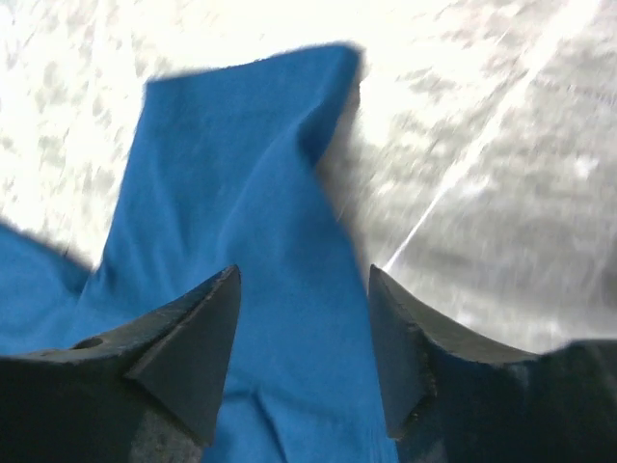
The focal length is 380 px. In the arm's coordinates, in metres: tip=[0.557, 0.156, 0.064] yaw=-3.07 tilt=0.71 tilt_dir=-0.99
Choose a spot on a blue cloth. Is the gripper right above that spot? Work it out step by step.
Blue cloth: at (222, 190)
Where the gripper would land: (336, 248)
Gap right in the image: about -0.064 m
Gap up in the image: about 0.024 m
Image right, in the arm's axes = (cos(yaw), sin(yaw)) = (cos(-3.07), sin(-3.07)) = (-0.997, -0.072)
Image up, in the arm's axes = (-sin(yaw), cos(yaw)) = (0.072, -0.997)
Move = gap right * image right + gap up * image up = -0.064 * (-0.997, -0.072) + 0.024 * (0.072, -0.997) = (0.066, -0.019) m
Goal = tip + move = (0.557, 0.156) + (0.066, -0.019) = (0.623, 0.137) m
Length of the move = sqrt(0.066^2 + (-0.019)^2) = 0.069 m
Lined up (within 0.02 m)? 0.069 >= 0.02, so no
